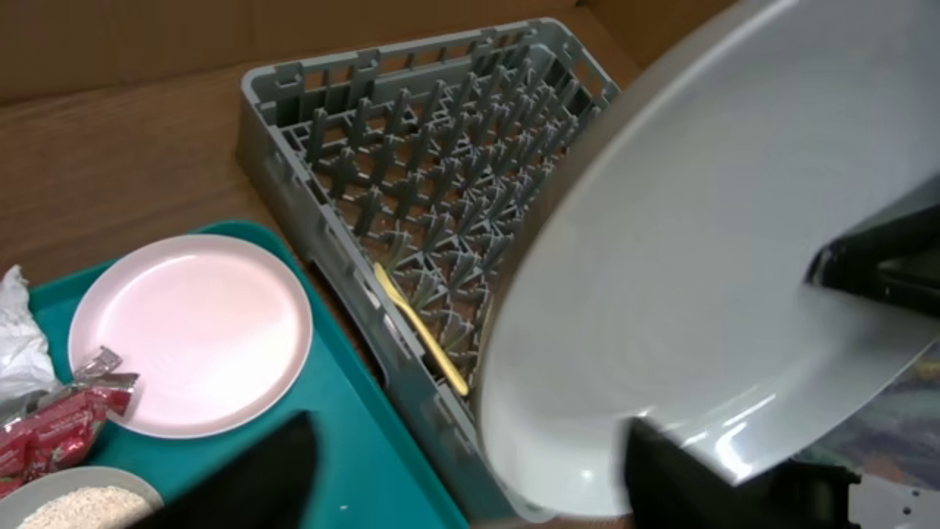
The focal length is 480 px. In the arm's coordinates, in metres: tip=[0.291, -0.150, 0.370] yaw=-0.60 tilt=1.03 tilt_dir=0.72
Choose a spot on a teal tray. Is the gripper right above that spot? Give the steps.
Teal tray: at (376, 490)
Spot straight below the gripper: (303, 512)
Error right in the picture ≈ 0.061 m
Error up in the picture ≈ 0.020 m
Picture right, in the arm's axes = (cos(yaw), sin(yaw)) = (cos(-0.60), sin(-0.60)) = (0.825, -0.565)
Picture up, in the arm's axes = (-sin(yaw), cos(yaw)) = (0.565, 0.825)
Move = error right × picture right + error up × picture up = 0.061 × (0.825, -0.565) + 0.020 × (0.565, 0.825) = (0.062, -0.018) m
Goal = tip + move = (0.291, -0.150) + (0.062, -0.018) = (0.353, -0.168) m
Distance to move = √(0.062² + (-0.018)²) = 0.065 m
Lined up (within 0.02 m)? 0.065 ≥ 0.02, so no
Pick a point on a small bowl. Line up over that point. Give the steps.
Small bowl: at (53, 485)
Spot straight below the gripper: (303, 512)
Error right in the picture ≈ -0.168 m
Error up in the picture ≈ 0.012 m
Picture right, in the arm's axes = (cos(yaw), sin(yaw)) = (cos(-0.60), sin(-0.60)) = (0.825, -0.565)
Picture up, in the arm's axes = (-sin(yaw), cos(yaw)) = (0.565, 0.825)
Move = error right × picture right + error up × picture up = -0.168 × (0.825, -0.565) + 0.012 × (0.565, 0.825) = (-0.132, 0.105) m
Goal = tip + move = (0.291, -0.150) + (-0.132, 0.105) = (0.159, -0.045) m
Distance to move = √((-0.132)² + 0.105²) = 0.169 m
Lined up already (within 0.02 m)? 0.169 ≥ 0.02, so no
